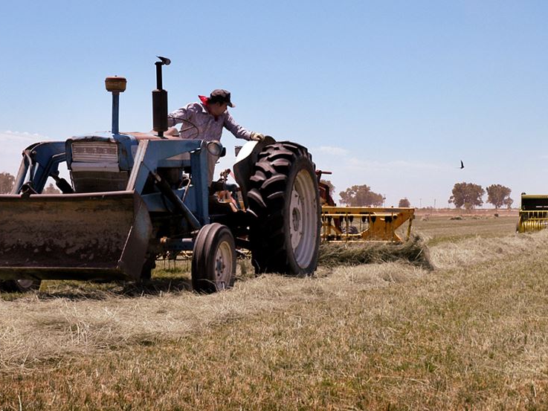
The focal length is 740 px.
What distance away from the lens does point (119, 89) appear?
6444 mm

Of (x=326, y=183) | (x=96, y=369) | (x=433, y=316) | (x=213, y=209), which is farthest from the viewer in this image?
(x=326, y=183)

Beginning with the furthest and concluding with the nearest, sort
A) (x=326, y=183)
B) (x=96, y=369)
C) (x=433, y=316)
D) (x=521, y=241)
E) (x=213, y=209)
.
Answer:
(x=521, y=241) > (x=326, y=183) > (x=213, y=209) > (x=433, y=316) > (x=96, y=369)

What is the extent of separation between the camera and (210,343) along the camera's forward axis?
424 cm

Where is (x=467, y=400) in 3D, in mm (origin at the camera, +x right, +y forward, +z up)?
(823, 3101, -830)

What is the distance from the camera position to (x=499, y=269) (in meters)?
8.58

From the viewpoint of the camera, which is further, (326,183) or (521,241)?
(521,241)

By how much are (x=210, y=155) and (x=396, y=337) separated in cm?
333

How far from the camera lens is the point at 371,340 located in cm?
426

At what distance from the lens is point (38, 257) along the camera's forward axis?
5786 mm

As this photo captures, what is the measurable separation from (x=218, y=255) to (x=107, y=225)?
1029mm

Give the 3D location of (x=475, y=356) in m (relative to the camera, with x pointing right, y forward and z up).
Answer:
(1.06, 3.84, -0.80)

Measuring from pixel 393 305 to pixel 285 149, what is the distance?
2659 mm

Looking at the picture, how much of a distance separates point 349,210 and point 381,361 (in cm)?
611

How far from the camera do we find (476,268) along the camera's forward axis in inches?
352

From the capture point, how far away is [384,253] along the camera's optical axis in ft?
29.9

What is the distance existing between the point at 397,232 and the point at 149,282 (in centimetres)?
385

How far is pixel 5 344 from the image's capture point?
4.01m

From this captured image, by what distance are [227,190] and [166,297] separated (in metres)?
1.83

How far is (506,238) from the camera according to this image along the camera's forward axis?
46.1 ft

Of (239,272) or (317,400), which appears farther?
(239,272)

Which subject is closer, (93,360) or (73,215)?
(93,360)

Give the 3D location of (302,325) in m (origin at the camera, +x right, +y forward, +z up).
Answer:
(0.18, 4.79, -0.78)
